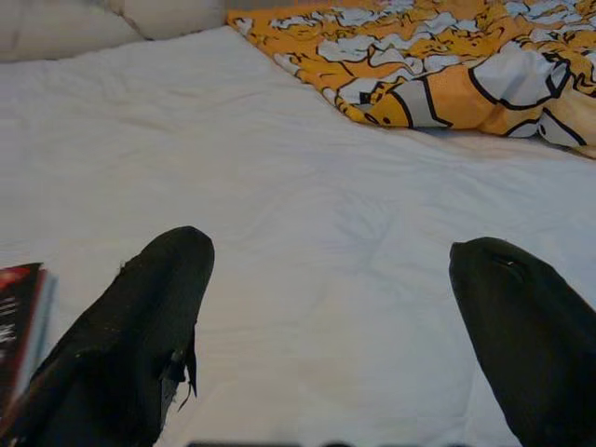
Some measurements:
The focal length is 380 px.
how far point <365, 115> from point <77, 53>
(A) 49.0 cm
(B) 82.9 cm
(B) 82.9 cm
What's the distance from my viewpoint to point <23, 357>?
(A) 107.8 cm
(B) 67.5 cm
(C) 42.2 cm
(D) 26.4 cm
(D) 26.4 cm
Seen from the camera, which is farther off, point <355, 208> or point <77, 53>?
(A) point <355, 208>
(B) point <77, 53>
(B) point <77, 53>
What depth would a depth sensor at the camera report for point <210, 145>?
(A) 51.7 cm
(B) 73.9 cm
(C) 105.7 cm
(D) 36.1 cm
(A) 51.7 cm
